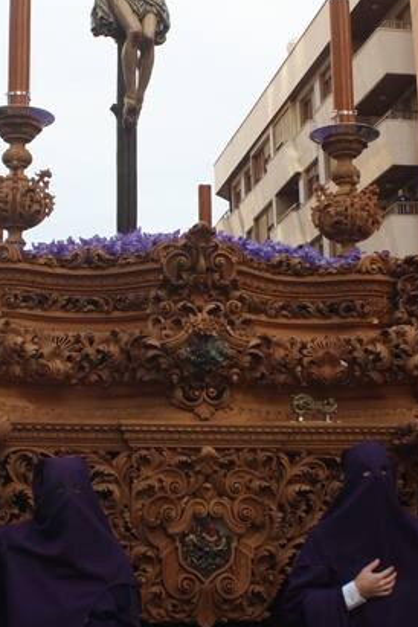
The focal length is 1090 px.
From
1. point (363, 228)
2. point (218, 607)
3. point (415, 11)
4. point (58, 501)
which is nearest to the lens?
point (58, 501)

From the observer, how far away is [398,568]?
14.0 feet

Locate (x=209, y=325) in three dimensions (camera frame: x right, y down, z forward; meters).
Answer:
(0.00, 0.05, 4.76)

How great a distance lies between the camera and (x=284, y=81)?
37426 mm

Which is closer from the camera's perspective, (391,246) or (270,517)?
(270,517)

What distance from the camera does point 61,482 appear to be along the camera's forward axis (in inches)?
155

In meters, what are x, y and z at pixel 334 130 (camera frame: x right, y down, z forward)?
(0.65, -0.95, 5.70)

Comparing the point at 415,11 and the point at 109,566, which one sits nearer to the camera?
the point at 109,566

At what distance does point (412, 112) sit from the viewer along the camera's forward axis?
104 ft

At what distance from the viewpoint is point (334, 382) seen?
502 cm

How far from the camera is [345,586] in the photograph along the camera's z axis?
414cm

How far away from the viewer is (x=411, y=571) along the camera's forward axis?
428 centimetres

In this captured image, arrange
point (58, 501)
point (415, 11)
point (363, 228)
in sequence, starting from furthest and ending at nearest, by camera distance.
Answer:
point (415, 11) → point (363, 228) → point (58, 501)

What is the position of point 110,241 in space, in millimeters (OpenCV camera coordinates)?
(-473, -345, 5240)

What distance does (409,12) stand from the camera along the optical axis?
31499mm

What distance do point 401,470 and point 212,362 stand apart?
3.43ft

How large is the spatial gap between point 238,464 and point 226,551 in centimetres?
37

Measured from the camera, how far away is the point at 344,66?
5.75 metres

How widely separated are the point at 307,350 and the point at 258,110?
3692 centimetres

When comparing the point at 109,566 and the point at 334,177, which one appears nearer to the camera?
the point at 109,566

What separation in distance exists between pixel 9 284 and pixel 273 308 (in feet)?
4.01

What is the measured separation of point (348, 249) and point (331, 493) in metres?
1.66

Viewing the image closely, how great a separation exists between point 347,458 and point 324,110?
28.1 metres
